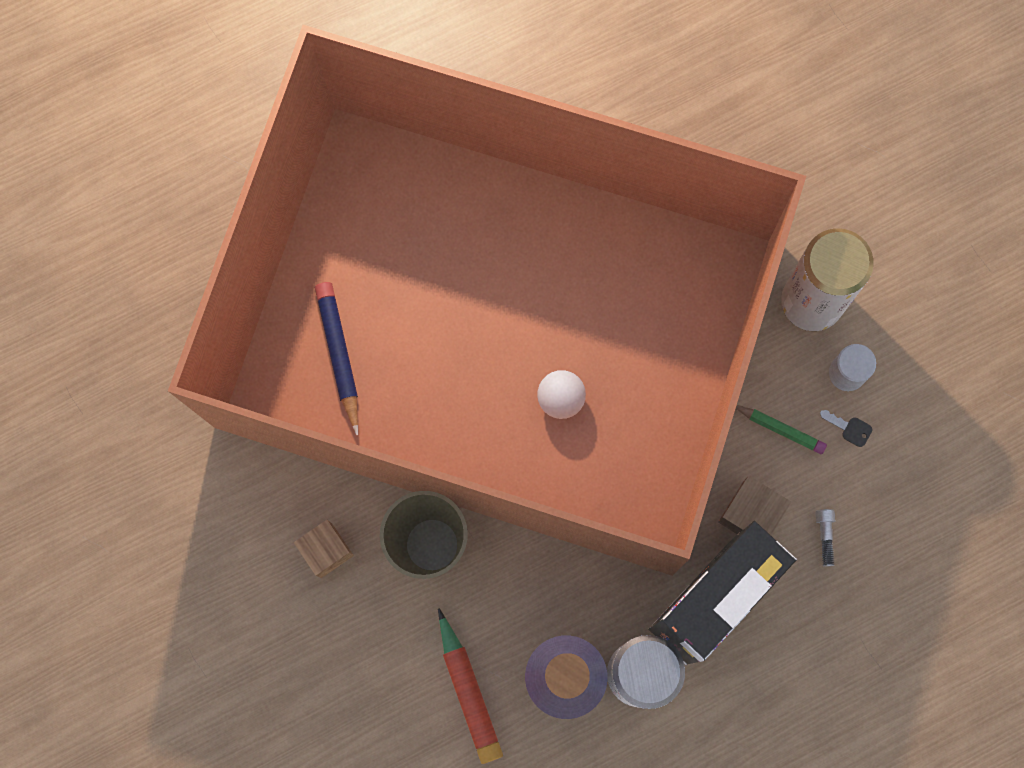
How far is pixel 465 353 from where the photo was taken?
1374mm

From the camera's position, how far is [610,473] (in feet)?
4.437

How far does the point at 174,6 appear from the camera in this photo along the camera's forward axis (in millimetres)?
1441

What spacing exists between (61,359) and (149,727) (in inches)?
12.48

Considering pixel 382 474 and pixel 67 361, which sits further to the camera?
pixel 67 361

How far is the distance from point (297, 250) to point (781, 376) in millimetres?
423

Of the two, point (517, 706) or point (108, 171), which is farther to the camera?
point (108, 171)

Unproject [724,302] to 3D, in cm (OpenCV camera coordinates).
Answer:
(17.9, -6.9, 137.7)

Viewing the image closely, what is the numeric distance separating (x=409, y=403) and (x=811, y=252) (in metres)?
0.356

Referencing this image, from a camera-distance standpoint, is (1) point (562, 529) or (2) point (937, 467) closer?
(1) point (562, 529)

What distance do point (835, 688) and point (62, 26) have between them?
0.871m

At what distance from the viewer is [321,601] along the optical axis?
4.402ft

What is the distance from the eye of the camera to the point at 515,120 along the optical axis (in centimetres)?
129.6

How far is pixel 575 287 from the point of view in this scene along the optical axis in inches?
54.42

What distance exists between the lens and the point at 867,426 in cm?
135.4

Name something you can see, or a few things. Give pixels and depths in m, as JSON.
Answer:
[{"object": "cup", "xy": [423, 534], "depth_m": 1.346}]

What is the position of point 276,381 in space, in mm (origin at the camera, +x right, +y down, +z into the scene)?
(-198, -2, 1374)

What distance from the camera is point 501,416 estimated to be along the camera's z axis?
1.363 metres
